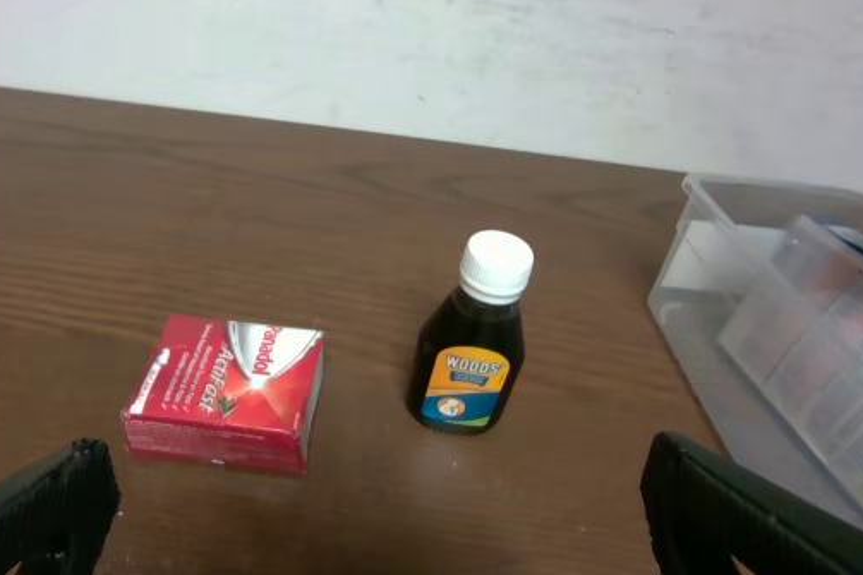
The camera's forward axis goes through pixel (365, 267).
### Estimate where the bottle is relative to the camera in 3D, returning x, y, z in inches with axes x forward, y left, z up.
[10.3, -1.9, -1.6]

